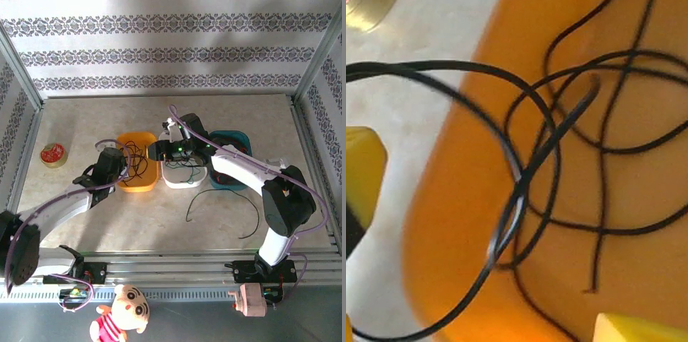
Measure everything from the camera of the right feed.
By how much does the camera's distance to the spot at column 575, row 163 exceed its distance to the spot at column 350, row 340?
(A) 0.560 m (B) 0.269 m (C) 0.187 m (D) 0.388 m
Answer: C
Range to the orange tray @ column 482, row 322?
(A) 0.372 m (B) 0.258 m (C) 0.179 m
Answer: B
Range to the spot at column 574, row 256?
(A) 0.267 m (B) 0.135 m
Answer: A
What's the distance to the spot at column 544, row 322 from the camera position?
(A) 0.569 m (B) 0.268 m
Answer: B
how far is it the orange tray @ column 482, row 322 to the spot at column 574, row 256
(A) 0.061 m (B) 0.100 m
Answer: A
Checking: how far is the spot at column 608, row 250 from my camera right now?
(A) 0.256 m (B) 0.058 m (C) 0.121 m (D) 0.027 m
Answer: A
